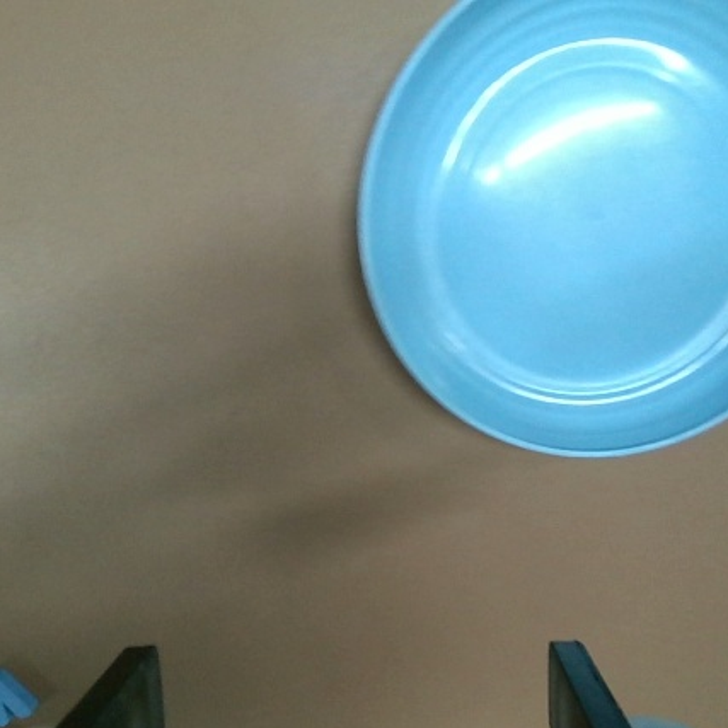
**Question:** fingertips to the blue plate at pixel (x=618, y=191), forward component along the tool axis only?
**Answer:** I'd say 0.127 meters.

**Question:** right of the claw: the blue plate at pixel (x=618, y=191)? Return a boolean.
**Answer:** True

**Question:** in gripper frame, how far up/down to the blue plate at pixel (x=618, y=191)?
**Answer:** Go 0.138 meters up.

